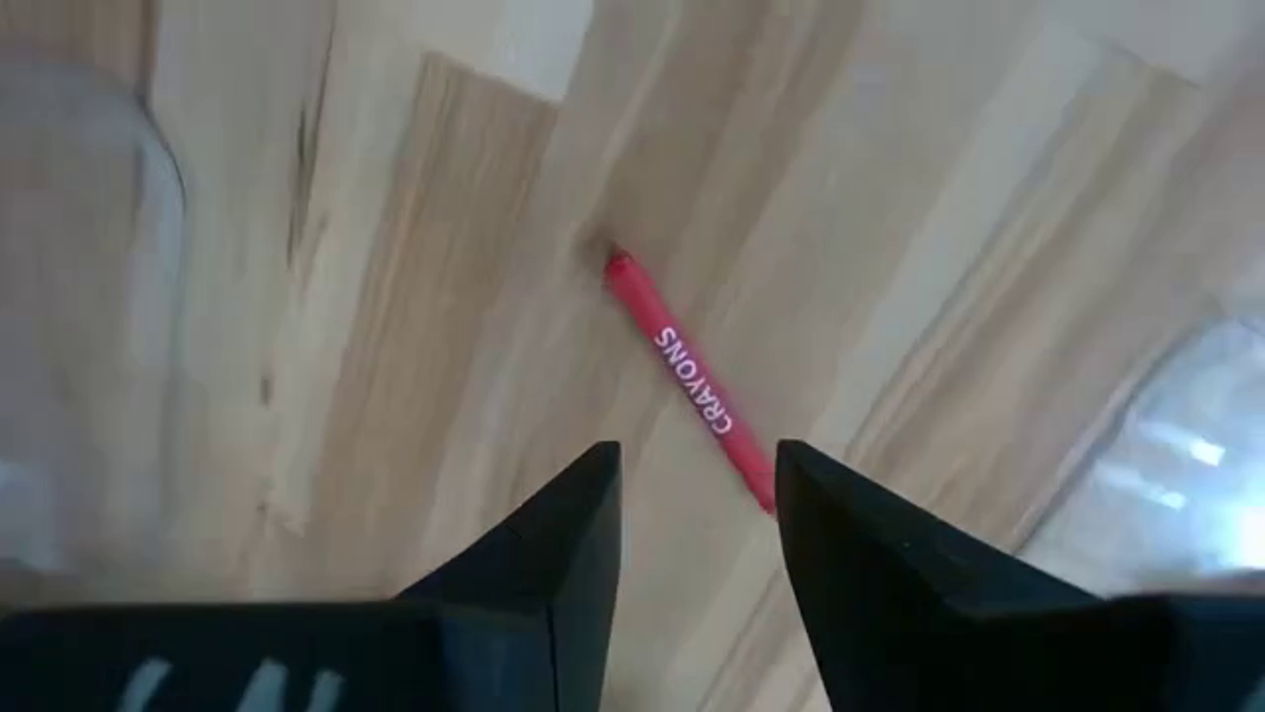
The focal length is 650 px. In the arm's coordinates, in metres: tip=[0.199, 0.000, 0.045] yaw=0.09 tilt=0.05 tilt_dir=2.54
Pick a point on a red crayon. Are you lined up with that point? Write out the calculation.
Red crayon: pixel (688, 380)
Where the gripper would land: (695, 357)
Gap right in the image ~ -0.002 m
Gap up in the image ~ -0.006 m
Image right, in the arm's axes = (cos(yaw), sin(yaw)) = (cos(0.09), sin(0.09)) = (0.996, 0.090)
Image up, in the arm's axes = (-sin(yaw), cos(yaw)) = (-0.090, 0.996)
Move = gap right * image right + gap up * image up = -0.002 * (0.996, 0.090) + (-0.006) * (-0.090, 0.996) = (-0.001, -0.006) m
Target = tip + move = (0.199, 0.000) + (-0.001, -0.006) = (0.198, -0.006) m
Length of the move = sqrt((-0.001)**2 + (-0.006)**2) = 0.006 m
Lined up (within 0.02 m)? 0.006 < 0.02, so yes
